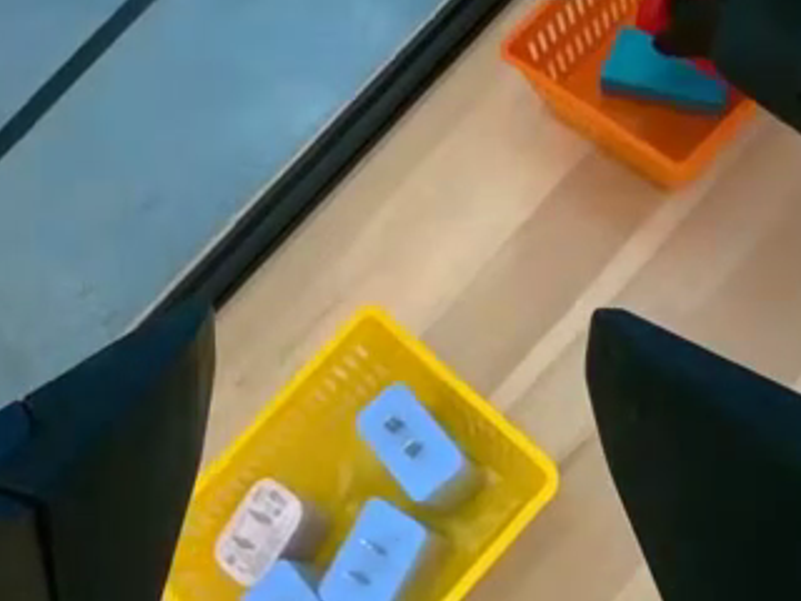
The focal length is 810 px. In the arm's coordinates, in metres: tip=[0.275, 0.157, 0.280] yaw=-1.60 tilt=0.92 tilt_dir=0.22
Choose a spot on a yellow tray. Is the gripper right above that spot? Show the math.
Yellow tray: pixel (301, 449)
Spot straight below the gripper: (551, 567)
Gap right in the picture ≈ -0.107 m
Gap up in the picture ≈ 0.053 m
Picture right, in the arm's axes = (cos(yaw), sin(yaw)) = (cos(-1.60), sin(-1.60)) = (-0.029, -1.000)
Picture up, in the arm's axes = (-sin(yaw), cos(yaw)) = (1.000, -0.029)
Move = gap right · picture right + gap up · picture up = -0.107 · (-0.029, -1.000) + 0.053 · (1.000, -0.029) = (0.056, 0.105) m
Goal = tip + move = (0.275, 0.157) + (0.056, 0.105) = (0.331, 0.262) m
Distance to move = √(0.056² + 0.105²) = 0.119 m
Lined up (within 0.02 m)? 0.119 ≥ 0.02, so no
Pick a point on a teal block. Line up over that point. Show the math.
Teal block: pixel (647, 76)
Spot straight below the gripper: (551, 567)
Gap right in the picture ≈ 0.081 m
Gap up in the picture ≈ 0.223 m
Picture right, in the arm's axes = (cos(yaw), sin(yaw)) = (cos(-1.60), sin(-1.60)) = (-0.029, -1.000)
Picture up, in the arm's axes = (-sin(yaw), cos(yaw)) = (1.000, -0.029)
Move = gap right · picture right + gap up · picture up = 0.081 · (-0.029, -1.000) + 0.223 · (1.000, -0.029) = (0.221, -0.087) m
Goal = tip + move = (0.275, 0.157) + (0.221, -0.087) = (0.496, 0.070) m
Distance to move = √(0.221² + (-0.087)²) = 0.238 m
Already lined up (within 0.02 m)? 0.238 ≥ 0.02, so no
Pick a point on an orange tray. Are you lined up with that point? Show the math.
Orange tray: pixel (569, 26)
Spot straight below the gripper: (551, 567)
Gap right in the picture ≈ 0.048 m
Gap up in the picture ≈ 0.254 m
Picture right, in the arm's axes = (cos(yaw), sin(yaw)) = (cos(-1.60), sin(-1.60)) = (-0.029, -1.000)
Picture up, in the arm's axes = (-sin(yaw), cos(yaw)) = (1.000, -0.029)
Move = gap right · picture right + gap up · picture up = 0.048 · (-0.029, -1.000) + 0.254 · (1.000, -0.029) = (0.253, -0.055) m
Goal = tip + move = (0.275, 0.157) + (0.253, -0.055) = (0.528, 0.102) m
Distance to move = √(0.253² + (-0.055)²) = 0.259 m
Lined up (within 0.02 m)? 0.259 ≥ 0.02, so no
